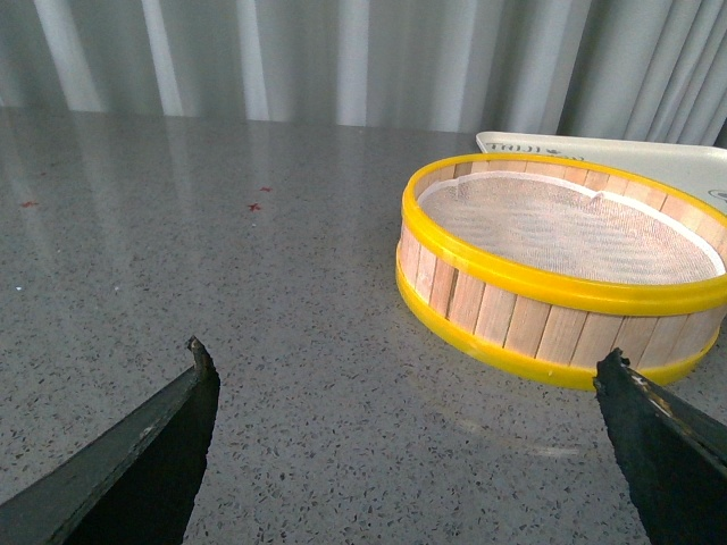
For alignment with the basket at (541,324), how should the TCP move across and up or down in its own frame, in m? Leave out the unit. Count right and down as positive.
(0.084, 0.069)
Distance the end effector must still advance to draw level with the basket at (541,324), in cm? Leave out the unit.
11.5
